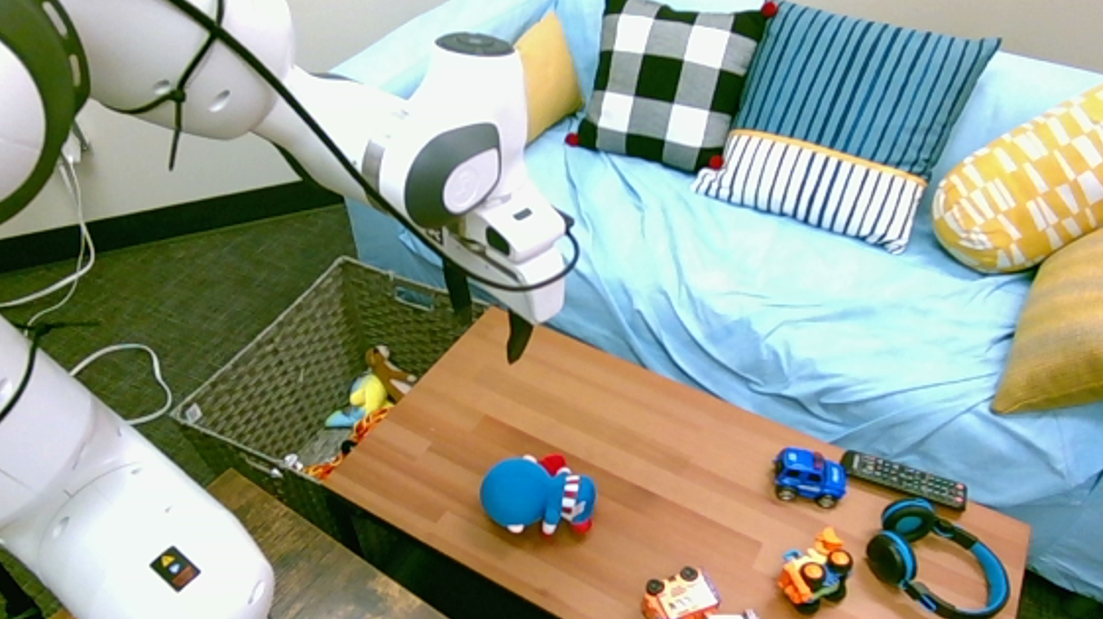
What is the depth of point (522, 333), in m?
0.852
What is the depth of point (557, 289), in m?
0.770
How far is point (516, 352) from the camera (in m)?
0.878
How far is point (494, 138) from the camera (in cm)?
64.7
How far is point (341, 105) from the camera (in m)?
0.645
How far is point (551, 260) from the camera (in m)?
0.750
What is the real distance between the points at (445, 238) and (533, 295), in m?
0.139
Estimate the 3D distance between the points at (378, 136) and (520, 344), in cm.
31.1
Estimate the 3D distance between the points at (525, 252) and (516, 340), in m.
0.154
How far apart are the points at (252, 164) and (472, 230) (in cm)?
30.2
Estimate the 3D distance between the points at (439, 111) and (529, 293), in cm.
20.5
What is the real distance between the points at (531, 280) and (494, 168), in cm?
12.4
